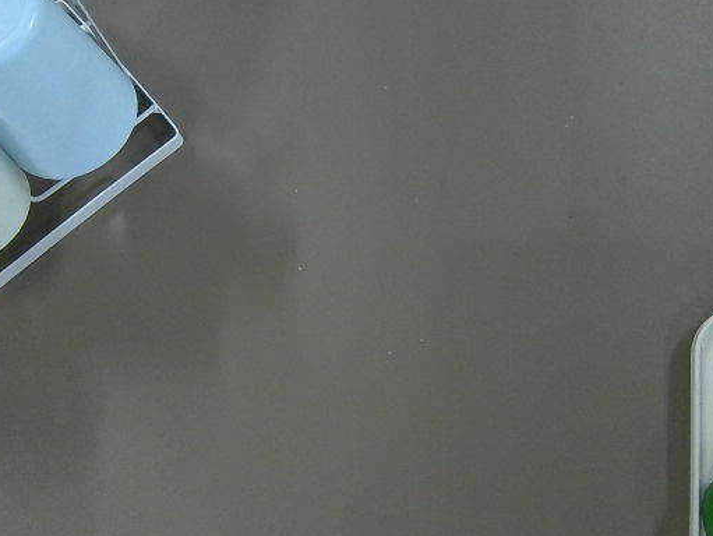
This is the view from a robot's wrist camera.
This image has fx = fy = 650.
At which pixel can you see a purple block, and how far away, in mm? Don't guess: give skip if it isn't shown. skip
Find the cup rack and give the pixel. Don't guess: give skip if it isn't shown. (179, 143)
